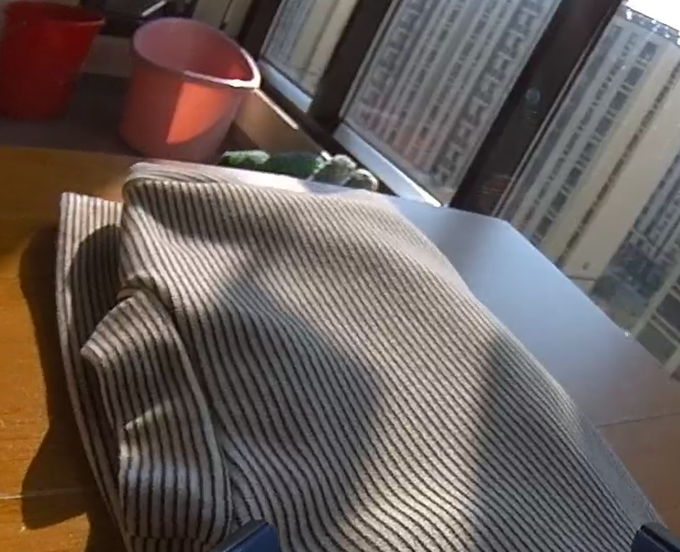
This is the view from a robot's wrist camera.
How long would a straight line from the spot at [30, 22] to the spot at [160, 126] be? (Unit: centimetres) It's about 55.5 centimetres.
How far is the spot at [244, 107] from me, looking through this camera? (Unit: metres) 2.049 metres from the camera.
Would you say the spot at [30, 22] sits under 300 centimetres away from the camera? yes
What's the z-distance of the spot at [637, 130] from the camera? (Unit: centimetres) 106.1 centimetres, roughly.
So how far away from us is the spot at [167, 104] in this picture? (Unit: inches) Around 66.1 inches.
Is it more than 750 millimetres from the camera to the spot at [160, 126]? yes
